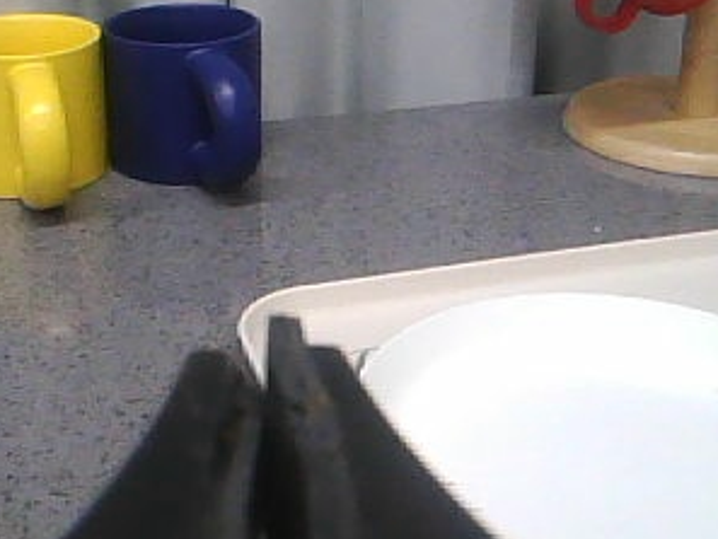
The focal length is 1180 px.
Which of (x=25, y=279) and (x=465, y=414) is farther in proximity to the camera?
(x=25, y=279)

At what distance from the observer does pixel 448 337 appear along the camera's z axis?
0.47 meters

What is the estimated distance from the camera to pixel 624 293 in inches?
21.05

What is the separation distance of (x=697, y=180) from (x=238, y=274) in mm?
267

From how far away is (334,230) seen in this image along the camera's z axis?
0.59 metres

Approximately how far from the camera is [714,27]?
2.263 feet

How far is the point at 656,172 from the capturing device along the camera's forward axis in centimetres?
66.7

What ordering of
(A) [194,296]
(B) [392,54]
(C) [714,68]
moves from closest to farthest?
1. (A) [194,296]
2. (C) [714,68]
3. (B) [392,54]

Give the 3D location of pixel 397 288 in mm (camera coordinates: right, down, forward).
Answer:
(17, 8, 522)

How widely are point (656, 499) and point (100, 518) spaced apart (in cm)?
34.7

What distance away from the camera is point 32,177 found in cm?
57.2

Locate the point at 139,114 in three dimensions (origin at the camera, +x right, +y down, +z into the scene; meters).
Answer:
(-0.118, -0.083, 0.625)

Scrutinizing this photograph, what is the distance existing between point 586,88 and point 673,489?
394mm

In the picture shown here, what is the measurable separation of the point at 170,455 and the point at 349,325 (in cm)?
40.8

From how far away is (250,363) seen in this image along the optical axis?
472 mm

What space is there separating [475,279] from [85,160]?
0.23 meters

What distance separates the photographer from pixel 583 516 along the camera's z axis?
400 millimetres

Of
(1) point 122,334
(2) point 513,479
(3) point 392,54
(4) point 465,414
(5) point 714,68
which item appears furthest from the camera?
(3) point 392,54

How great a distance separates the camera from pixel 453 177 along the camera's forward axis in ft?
2.15

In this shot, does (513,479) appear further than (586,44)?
No

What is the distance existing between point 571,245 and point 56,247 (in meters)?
0.25

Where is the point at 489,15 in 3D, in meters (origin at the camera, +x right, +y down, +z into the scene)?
(0.082, -0.160, 0.746)

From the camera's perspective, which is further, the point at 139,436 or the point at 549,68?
the point at 549,68
